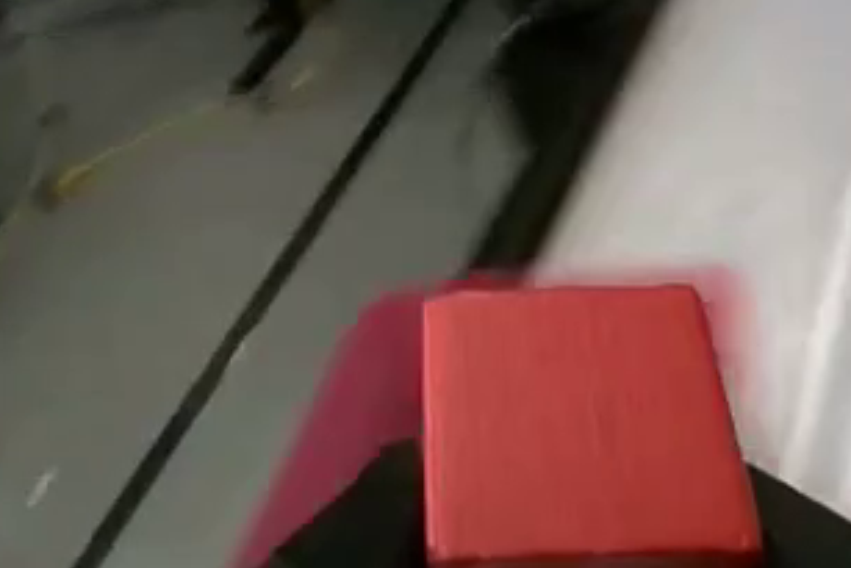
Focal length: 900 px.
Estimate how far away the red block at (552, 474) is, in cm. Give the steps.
Actual size ≈ 2.9 cm
Edges: (425, 479), (741, 467)
Size in the image = √((741 − 425)² + (479 − 467)²) = 316 px
Distance from the camera = focal length × actual size ÷ size in the image = 900 × 2.9 ÷ 316 = 8.3 cm
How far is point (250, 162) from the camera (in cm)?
242.3
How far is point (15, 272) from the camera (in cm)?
258.2
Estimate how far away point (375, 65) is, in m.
2.491
